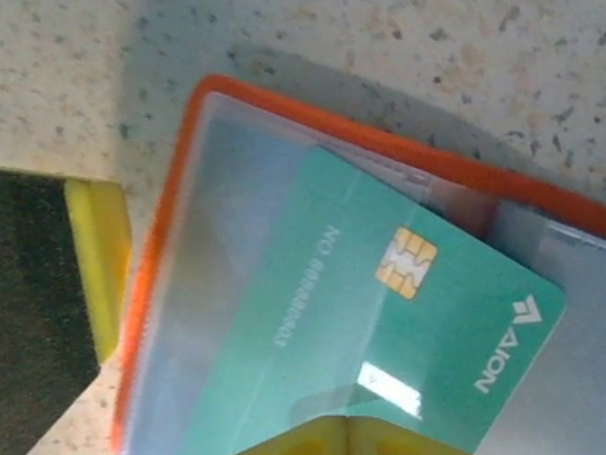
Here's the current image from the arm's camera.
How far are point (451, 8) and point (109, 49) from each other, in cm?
They're about 9.8 centimetres apart.
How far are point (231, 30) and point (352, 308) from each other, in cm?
They're about 7.1 centimetres apart.
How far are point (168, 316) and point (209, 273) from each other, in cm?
They're about 1.9 centimetres apart.
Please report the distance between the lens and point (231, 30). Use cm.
Depth: 14.5 centimetres.
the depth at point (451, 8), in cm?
That's 11.5 centimetres.
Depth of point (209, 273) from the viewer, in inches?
6.0 inches from the camera.
